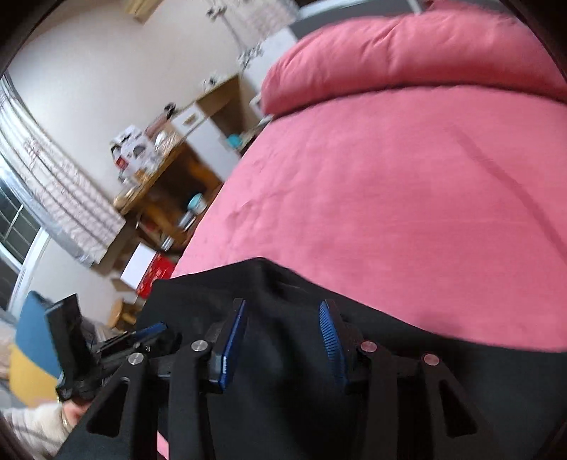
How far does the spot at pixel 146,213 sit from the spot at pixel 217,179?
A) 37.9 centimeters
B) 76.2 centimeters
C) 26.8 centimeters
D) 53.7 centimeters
D

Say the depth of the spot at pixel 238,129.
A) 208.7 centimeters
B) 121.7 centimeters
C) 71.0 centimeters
A

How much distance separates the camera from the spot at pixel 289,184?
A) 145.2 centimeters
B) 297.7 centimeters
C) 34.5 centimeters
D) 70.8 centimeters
C

